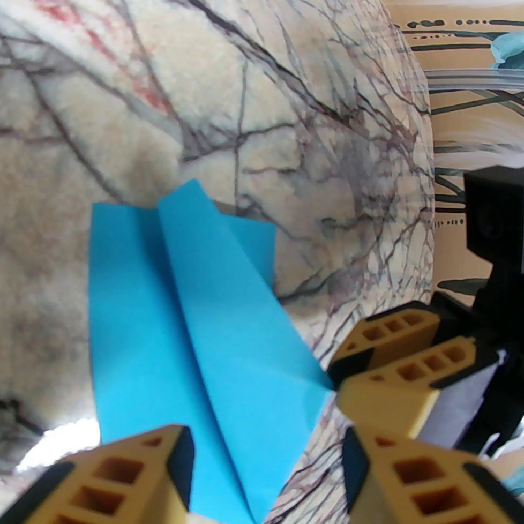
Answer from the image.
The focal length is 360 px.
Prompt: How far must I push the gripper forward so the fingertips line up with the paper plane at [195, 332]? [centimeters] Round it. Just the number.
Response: 4

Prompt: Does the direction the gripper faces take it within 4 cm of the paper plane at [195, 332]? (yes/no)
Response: yes

